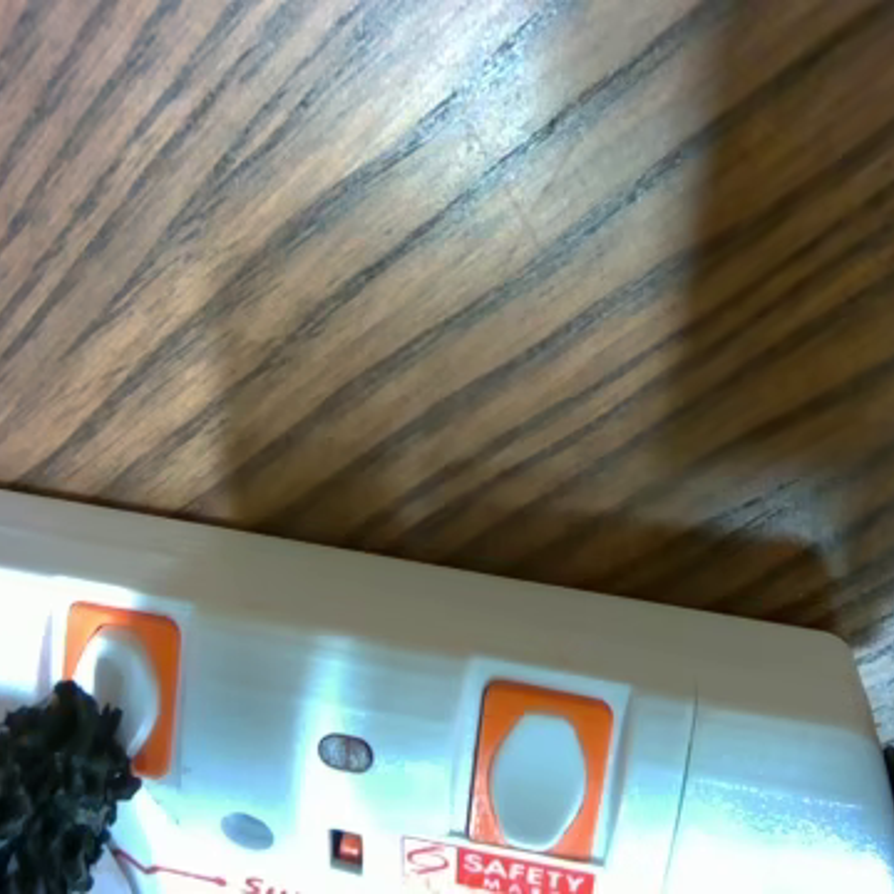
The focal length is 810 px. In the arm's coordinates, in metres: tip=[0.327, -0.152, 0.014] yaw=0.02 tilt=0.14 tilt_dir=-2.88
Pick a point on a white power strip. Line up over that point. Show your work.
White power strip: pixel (304, 659)
Spot straight below the gripper: (515, 738)
Error right in the picture ≈ -0.025 m
Error up in the picture ≈ 0.009 m
Picture right, in the arm's axes = (cos(yaw), sin(yaw)) = (cos(0.02), sin(0.02)) = (1.000, 0.020)
Picture up, in the arm's axes = (-sin(yaw), cos(yaw)) = (-0.020, 1.000)
Move = error right × picture right + error up × picture up = -0.025 × (1.000, 0.020) + 0.009 × (-0.020, 1.000) = (-0.025, 0.008) m
Goal = tip + move = (0.327, -0.152) + (-0.025, 0.008) = (0.302, -0.144) m
Length of the move = √((-0.025)² + 0.008²) = 0.026 m
Lined up before the move (within 0.02 m)? 0.026 ≥ 0.02, so no
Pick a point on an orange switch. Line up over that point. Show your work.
Orange switch: pixel (542, 761)
Spot straight below the gripper: (515, 738)
Error right in the picture ≈ 0.004 m
Error up in the picture ≈ 0.001 m
Picture right, in the arm's axes = (cos(yaw), sin(yaw)) = (cos(0.02), sin(0.02)) = (1.000, 0.020)
Picture up, in the arm's axes = (-sin(yaw), cos(yaw)) = (-0.020, 1.000)
Move = error right × picture right + error up × picture up = 0.004 × (1.000, 0.020) + 0.001 × (-0.020, 1.000) = (0.004, 0.001) m
Goal = tip + move = (0.327, -0.152) + (0.004, 0.001) = (0.331, -0.151) m
Length of the move = √(0.004² + 0.001²) = 0.004 m
Lined up before the move (within 0.02 m)? 0.004 < 0.02, so yes
